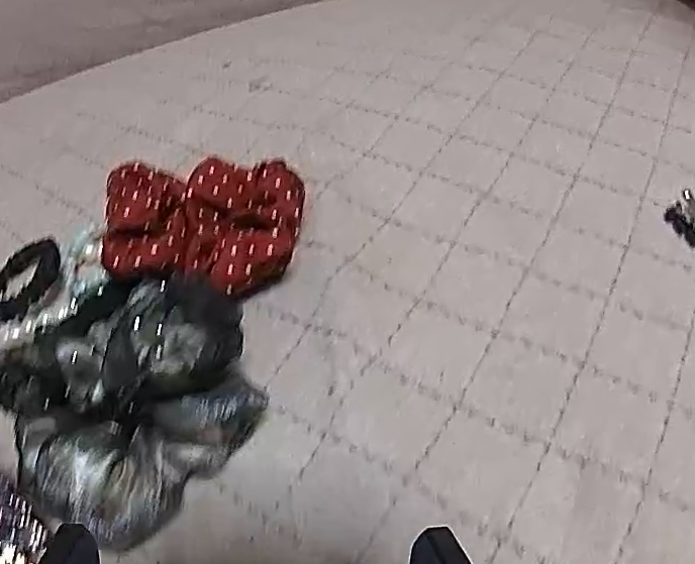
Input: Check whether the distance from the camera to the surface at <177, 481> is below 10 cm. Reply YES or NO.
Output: NO
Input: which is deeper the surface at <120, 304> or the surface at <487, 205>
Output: In terms of distance to the camera, between the surface at <120, 304> and the surface at <487, 205> the larger belongs to the surface at <487, 205>.
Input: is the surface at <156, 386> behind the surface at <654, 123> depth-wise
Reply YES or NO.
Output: NO
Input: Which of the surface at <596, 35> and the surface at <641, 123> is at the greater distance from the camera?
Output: For the surface at <596, 35> versus the surface at <641, 123>, the deeper object is the surface at <596, 35>.
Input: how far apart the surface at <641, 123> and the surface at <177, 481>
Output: The real-world distance between the surface at <641, 123> and the surface at <177, 481> is approximately 28.8 cm.
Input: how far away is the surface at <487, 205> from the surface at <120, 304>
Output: Measured point to point, the surface at <120, 304> and the surface at <487, 205> are 16.1 cm apart.
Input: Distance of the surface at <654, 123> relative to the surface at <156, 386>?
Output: The distance from the surface at <156, 386> to the surface at <654, 123> is 28.3 cm.
